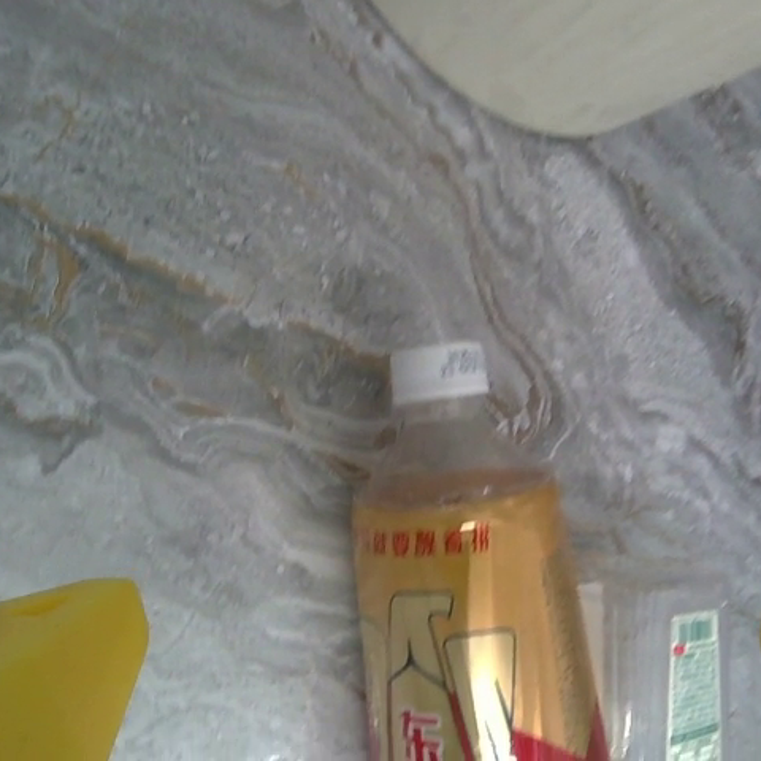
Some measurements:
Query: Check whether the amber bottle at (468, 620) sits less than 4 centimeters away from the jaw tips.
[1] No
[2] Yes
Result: 1
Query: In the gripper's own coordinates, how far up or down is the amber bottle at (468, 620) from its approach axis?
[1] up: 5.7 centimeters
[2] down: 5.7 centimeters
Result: 2
